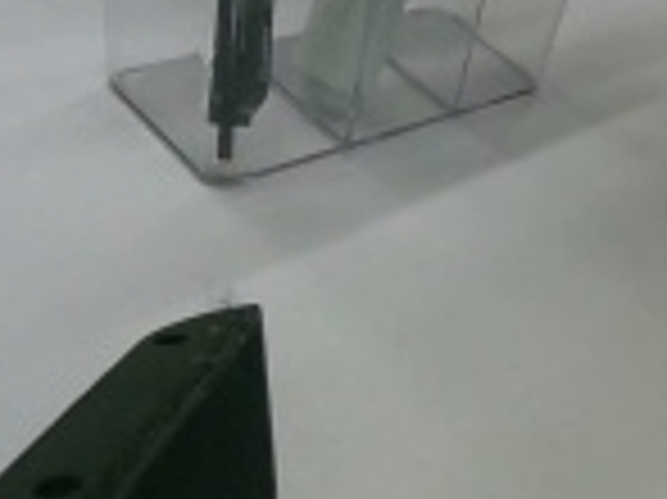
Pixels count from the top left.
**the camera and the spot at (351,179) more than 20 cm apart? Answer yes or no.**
Yes

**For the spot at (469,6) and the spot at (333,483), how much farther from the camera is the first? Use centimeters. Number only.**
8

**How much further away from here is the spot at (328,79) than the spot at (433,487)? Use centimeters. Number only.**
6

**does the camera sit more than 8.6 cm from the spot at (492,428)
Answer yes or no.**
Yes

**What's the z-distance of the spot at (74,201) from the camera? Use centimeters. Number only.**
26

